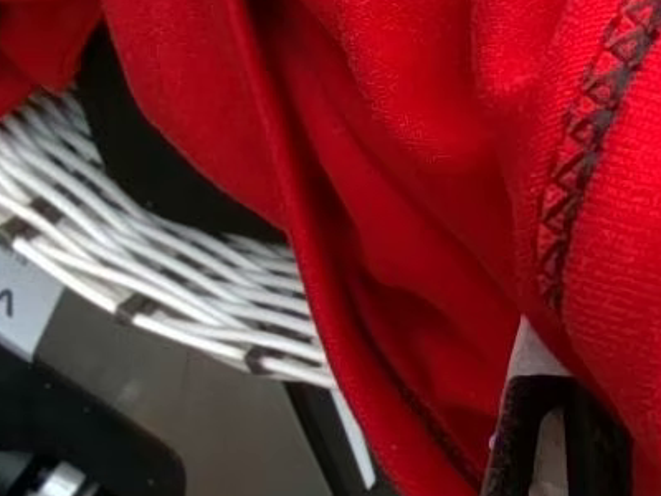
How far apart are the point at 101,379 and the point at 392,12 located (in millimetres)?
379

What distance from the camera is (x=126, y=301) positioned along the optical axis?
35.2 cm

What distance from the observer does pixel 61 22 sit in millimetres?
324

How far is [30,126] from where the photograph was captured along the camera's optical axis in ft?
1.247

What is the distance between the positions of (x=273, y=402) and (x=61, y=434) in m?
0.119

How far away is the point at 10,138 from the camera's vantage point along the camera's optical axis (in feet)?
1.231

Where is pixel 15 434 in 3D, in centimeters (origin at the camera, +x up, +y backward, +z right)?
(-8.9, -54.3, -14.6)

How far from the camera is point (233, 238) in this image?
1.229ft

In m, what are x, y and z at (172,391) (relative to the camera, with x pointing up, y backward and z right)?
(-0.062, -0.480, -0.065)

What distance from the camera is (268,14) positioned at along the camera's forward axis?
0.169 m

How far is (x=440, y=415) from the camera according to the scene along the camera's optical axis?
0.507 ft

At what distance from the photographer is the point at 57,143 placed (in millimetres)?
380

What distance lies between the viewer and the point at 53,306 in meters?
0.479

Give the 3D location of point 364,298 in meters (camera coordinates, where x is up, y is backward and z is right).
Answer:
(-0.008, -0.164, 0.006)
